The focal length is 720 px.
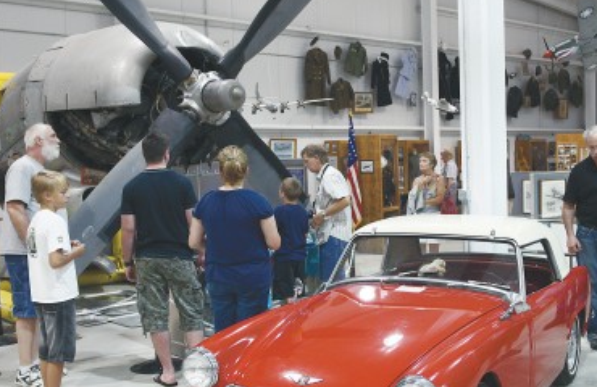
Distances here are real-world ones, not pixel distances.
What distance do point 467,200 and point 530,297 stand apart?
2979 mm

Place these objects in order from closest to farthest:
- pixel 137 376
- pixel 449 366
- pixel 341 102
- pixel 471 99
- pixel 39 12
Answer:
pixel 449 366 < pixel 137 376 < pixel 471 99 < pixel 39 12 < pixel 341 102

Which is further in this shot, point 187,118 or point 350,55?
point 350,55

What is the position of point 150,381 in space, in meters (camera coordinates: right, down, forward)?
(-1.16, 1.48, 5.63)

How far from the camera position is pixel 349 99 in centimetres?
1675

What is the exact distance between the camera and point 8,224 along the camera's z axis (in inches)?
246

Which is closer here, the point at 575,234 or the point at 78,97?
the point at 575,234

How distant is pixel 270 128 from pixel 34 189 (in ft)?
36.7

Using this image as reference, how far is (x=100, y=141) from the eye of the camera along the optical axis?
8.06m

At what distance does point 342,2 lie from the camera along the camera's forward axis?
17.1 m

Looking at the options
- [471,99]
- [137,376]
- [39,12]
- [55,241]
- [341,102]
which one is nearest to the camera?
[55,241]

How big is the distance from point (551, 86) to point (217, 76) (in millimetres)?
17659

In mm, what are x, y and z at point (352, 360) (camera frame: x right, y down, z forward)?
(249, 769, 3253)

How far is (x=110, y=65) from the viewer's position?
7.50m

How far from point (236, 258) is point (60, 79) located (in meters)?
4.00

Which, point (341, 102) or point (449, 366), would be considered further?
point (341, 102)

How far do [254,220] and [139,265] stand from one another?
1.06 m

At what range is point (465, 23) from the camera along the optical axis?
7.06 meters

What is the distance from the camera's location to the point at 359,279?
4.37 meters

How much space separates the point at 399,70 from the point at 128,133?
1120 centimetres

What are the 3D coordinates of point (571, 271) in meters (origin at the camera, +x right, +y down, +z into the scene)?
(1.95, 0.56, 4.98)

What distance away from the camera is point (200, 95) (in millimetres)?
7538

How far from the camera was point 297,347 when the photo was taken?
3478mm
